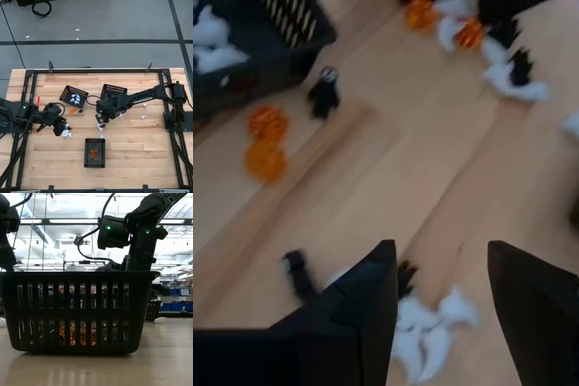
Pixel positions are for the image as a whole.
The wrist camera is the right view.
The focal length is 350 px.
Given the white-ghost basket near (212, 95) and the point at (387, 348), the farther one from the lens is the white-ghost basket near (212, 95).
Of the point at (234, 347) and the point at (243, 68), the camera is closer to the point at (234, 347).
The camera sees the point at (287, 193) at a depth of 21.7 centimeters.
